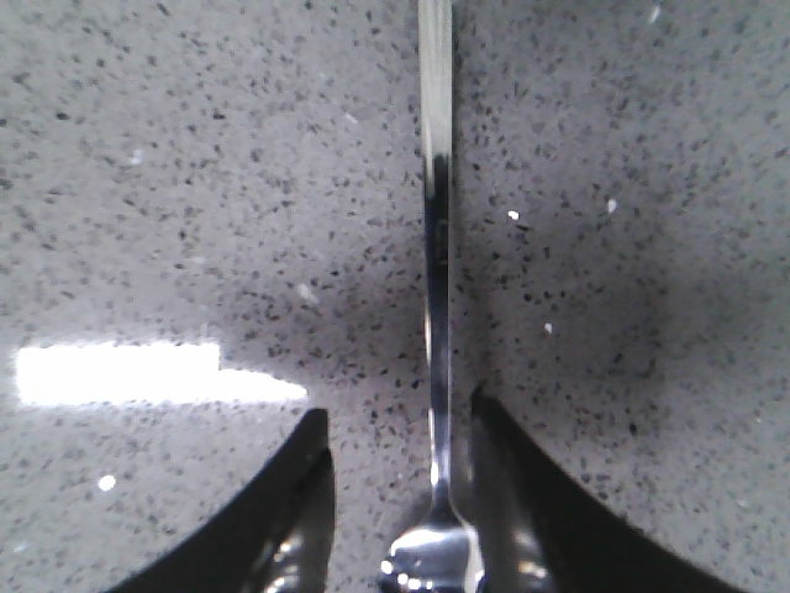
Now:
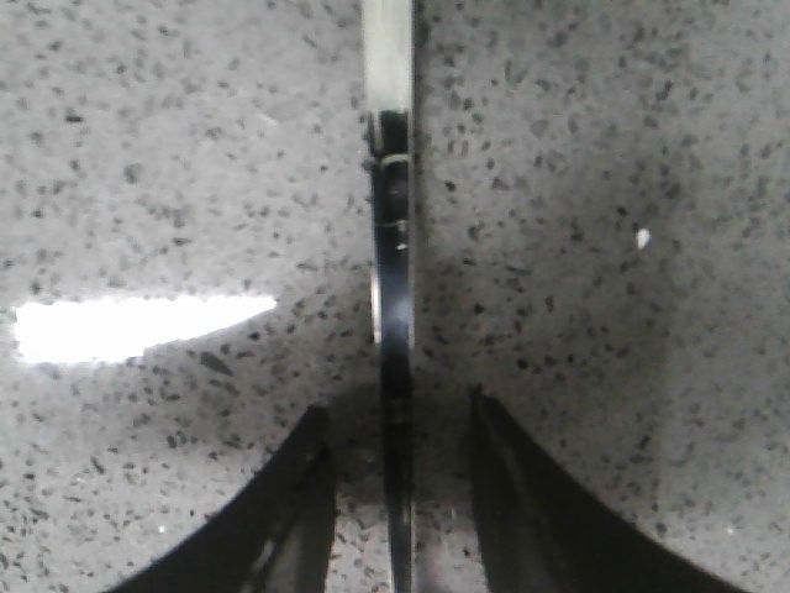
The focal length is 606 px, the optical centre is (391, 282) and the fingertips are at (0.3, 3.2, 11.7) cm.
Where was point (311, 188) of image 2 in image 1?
[379, 167]
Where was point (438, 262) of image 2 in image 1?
[467, 221]
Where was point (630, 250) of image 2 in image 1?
[603, 214]
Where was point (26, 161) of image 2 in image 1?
[183, 145]
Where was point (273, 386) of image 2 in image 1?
[347, 310]
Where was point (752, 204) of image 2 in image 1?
[687, 183]
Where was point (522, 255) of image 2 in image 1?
[527, 216]
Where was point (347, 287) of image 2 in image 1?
[402, 238]
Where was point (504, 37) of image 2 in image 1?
[513, 66]
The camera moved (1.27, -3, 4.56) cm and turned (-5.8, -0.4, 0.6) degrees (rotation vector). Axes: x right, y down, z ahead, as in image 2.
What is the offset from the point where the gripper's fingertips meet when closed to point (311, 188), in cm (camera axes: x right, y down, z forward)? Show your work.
Match in image 1: (379, 167)
Lens distortion: small
With the camera's turn undone = (379, 167) rotated by (5.8, 0.4, -0.6) degrees = (381, 102)
Parallax in y = 102 - 188 = -86 px
Pixels from centre = 102 - 282 = -180 px
Depth = (focal length * move down - pixels from centre * move ahead) / parallax = (606 * (-3) - (-180) * 4.56) / (-86) = (-1818 - (-820.8)) / (-86) = -997.2 / (-86) = 11.6 cm
Right of the camera = (x - centre x) * depth / focal length = (311 - 391) * 11.6 / 606 = -1.5 cm
Down from the camera = (y - centre y) * depth / focal length = (188 - 282) * 11.6 / 606 = -1.8 cm
Offset = (right, down, depth) - fingertips = (-1.5, -1.8, 11.6) - (0.3, 3.2, 11.7) = (-1.8, -5.0, -0.1) cm
Between the fingers? no
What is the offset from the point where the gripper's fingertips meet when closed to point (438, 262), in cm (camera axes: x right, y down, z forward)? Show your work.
Match in image 1: (467, 221)
Lens distortion: small
With the camera's turn undone = (467, 221) rotated by (5.8, 0.4, -0.6) degrees = (472, 157)
Parallax in y = 157 - 262 = -105 px
Pixels from centre = 157 - 282 = -125 px
Depth = (focal length * move down - pixels from centre * move ahead) / parallax = (606 * (-3) - (-125) * 4.56) / (-105) = (-1818 - (-570)) / (-105) = -1248 / (-105) = 11.9 cm
Right of the camera = (x - centre x) * depth / focal length = (438 - 391) * 11.9 / 606 = 0.9 cm
Down from the camera = (y - centre y) * depth / focal length = (262 - 282) * 11.9 / 606 = -0.4 cm
Offset = (right, down, depth) - fingertips = (0.9, -0.4, 11.9) - (0.3, 3.2, 11.7) = (0.6, -3.6, 0.2) cm
Between the fingers? no
